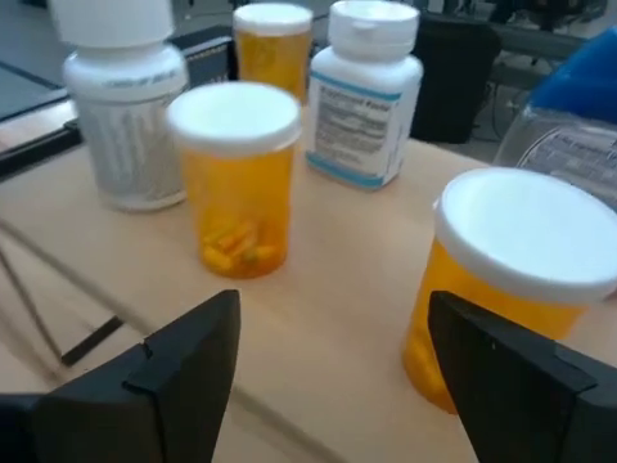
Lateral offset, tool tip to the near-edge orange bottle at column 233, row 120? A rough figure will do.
Close to 3cm left.

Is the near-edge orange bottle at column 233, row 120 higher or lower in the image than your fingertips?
The near-edge orange bottle at column 233, row 120 is higher in the image.

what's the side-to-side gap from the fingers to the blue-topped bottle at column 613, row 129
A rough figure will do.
9cm right or so.

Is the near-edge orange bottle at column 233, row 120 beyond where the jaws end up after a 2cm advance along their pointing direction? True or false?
true

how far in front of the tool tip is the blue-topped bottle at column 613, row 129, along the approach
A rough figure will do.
It's 4cm.

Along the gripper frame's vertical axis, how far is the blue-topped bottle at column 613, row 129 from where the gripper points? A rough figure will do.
4cm up in the tool frame.

